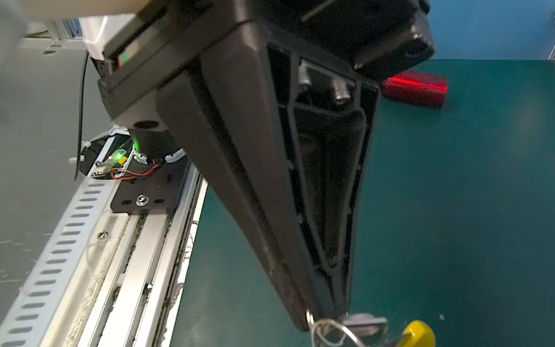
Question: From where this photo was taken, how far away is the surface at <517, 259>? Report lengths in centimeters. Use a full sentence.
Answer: Seen from the camera, the surface at <517, 259> lies at a depth of 35.7 cm.

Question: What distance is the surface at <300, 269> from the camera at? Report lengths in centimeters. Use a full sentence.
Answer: The range from the camera to the surface at <300, 269> is 10.5 cm.

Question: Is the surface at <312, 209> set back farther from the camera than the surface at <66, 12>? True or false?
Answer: True.

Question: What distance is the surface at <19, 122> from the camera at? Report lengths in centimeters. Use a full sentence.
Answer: The surface at <19, 122> is at a depth of 58.9 cm.

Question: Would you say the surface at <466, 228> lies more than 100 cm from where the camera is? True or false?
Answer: False.

